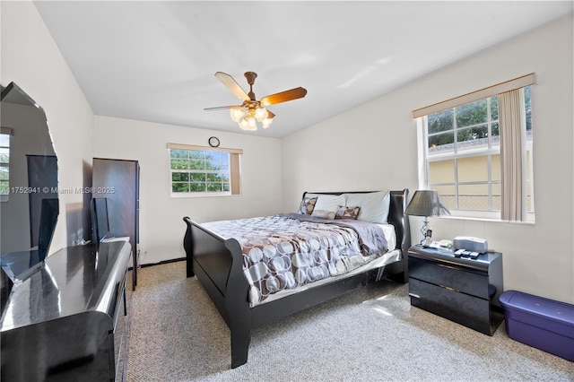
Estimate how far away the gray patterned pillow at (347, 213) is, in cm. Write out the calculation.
Edges: (336, 212), (359, 213)
Physical size ≈ 33.1 cm
Size in pixels = sqrt((359 - 336)^2 + (213 - 212)^2) = 23 px
Focal length ≈ 230 px
Distance from the camera = focal length * physical size / size in pixels = 230 * 33.1 / 23 = 331.0 cm
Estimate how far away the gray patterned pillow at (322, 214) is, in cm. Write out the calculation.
Edges: (311, 213), (335, 215)
Physical size ≈ 34.4 cm
Size in pixels = sqrt((335 - 311)^2 + (215 - 213)^2) = 24 px
Distance from the camera = focal length * physical size / size in pixels = 230 * 34.4 / 24 = 329.7 cm
